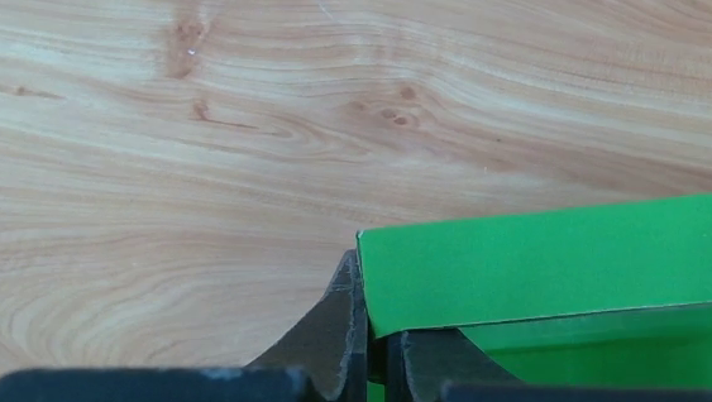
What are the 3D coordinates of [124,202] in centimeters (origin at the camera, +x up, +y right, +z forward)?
(-0.1, -8.4, 20.2)

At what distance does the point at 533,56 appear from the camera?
7.83 inches

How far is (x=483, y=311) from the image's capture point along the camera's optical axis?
0.302 ft

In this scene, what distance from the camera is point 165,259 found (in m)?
0.19

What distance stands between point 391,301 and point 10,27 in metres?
0.22

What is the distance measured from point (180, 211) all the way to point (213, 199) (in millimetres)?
13

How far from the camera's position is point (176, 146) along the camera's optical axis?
0.676 ft

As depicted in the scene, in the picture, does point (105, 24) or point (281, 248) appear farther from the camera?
point (105, 24)

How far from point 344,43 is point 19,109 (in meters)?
0.13

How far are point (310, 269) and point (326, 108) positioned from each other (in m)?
0.06

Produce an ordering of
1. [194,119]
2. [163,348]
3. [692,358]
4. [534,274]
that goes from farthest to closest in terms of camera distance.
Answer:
[194,119] > [163,348] > [692,358] > [534,274]

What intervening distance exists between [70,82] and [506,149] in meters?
0.17

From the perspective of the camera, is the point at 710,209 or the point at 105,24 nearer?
the point at 710,209

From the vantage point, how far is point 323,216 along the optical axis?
191 millimetres

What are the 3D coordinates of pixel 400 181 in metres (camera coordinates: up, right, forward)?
(0.007, 0.016, 0.191)

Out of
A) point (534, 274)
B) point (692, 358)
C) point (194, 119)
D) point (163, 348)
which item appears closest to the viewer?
point (534, 274)

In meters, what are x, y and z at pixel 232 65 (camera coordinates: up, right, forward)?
(0.052, -0.048, 0.214)

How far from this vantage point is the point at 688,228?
9.6 cm

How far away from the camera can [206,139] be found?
205 mm

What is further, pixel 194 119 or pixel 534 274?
pixel 194 119

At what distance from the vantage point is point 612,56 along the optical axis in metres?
0.20

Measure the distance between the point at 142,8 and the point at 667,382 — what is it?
0.23 m

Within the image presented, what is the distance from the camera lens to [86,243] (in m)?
0.20
